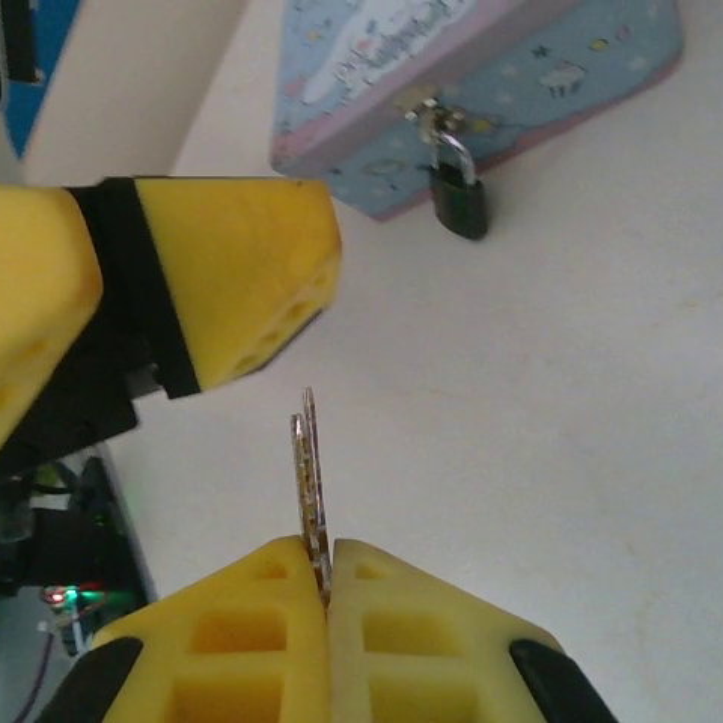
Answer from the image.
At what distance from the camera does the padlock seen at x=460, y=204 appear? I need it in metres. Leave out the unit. 0.269
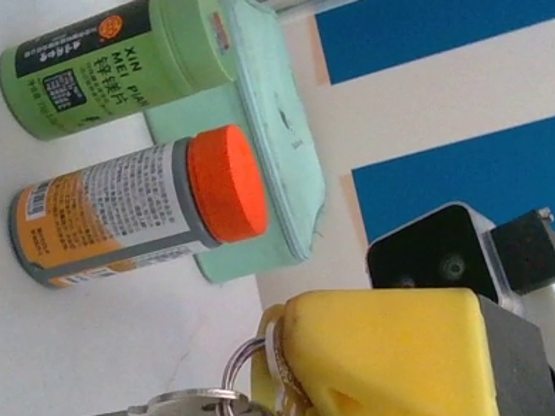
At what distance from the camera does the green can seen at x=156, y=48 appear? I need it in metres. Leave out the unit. 0.253
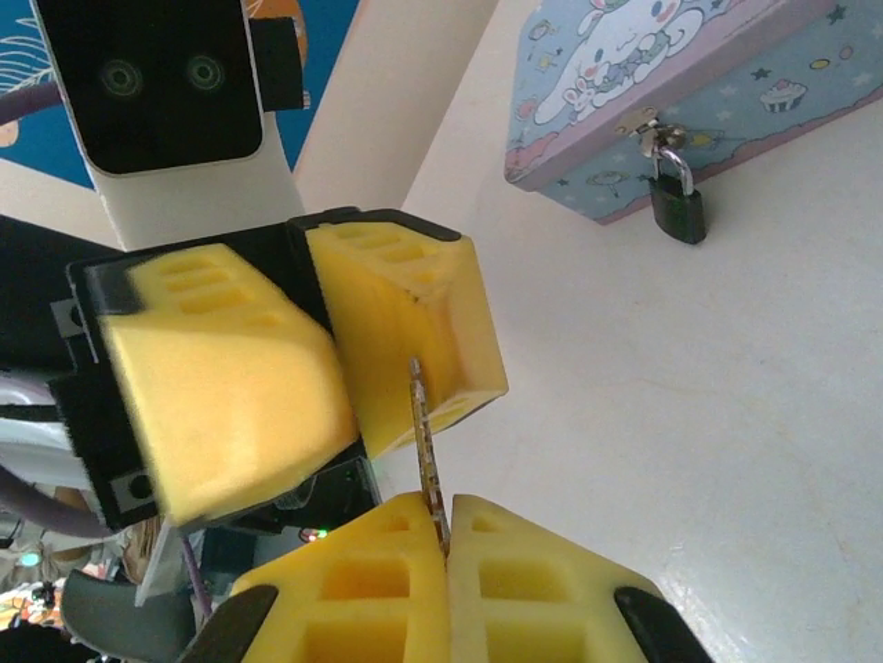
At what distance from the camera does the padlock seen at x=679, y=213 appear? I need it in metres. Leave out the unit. 0.268
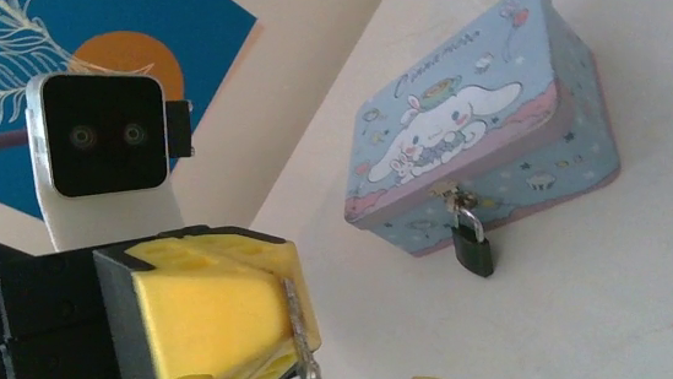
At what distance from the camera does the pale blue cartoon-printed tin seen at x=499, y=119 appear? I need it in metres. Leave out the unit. 0.283
